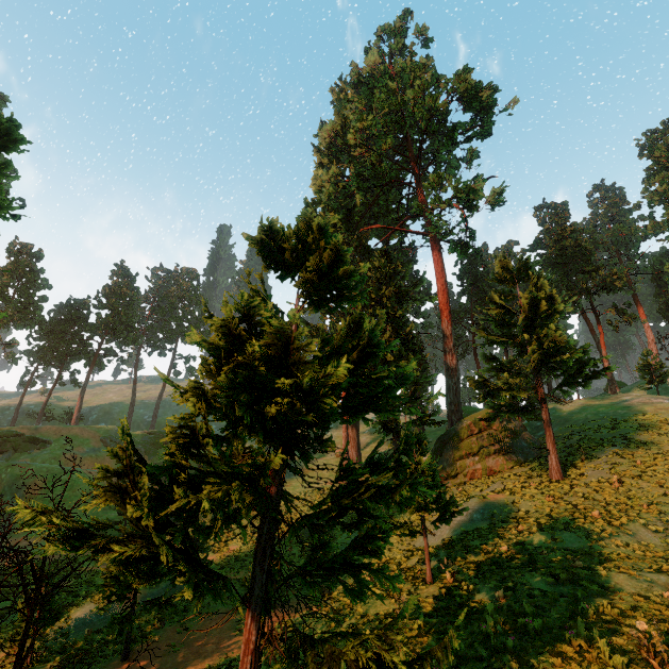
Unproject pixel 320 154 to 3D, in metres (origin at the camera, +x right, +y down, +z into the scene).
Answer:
(-2.37, -31.21, 59.16)

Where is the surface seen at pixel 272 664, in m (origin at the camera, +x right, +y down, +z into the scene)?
(-2.13, 11.39, 11.72)

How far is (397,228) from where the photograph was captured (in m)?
37.9

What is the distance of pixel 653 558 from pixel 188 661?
18.6 metres

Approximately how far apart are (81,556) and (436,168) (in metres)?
58.4

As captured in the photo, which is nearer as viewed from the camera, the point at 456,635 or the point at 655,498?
the point at 456,635

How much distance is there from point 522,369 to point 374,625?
2863cm

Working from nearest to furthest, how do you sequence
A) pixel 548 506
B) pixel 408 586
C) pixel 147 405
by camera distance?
pixel 408 586
pixel 548 506
pixel 147 405

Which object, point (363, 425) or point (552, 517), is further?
point (363, 425)

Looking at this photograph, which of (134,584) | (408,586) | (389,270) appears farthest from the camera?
(389,270)

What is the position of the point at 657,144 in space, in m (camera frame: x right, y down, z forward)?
(56.56, -33.32, 59.69)

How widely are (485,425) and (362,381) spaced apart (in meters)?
28.8

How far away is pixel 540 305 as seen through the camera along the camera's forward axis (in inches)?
887

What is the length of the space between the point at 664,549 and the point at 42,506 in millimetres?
20280

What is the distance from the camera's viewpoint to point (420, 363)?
5428cm

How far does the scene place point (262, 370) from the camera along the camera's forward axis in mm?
5192

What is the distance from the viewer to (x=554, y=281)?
46.5 metres

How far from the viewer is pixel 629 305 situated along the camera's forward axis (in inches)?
1680

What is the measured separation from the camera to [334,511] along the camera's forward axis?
5.27 meters

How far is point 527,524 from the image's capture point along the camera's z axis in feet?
54.9

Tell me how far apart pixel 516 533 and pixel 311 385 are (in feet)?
53.7

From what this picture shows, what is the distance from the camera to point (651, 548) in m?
13.6

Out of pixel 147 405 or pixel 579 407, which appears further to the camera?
pixel 147 405
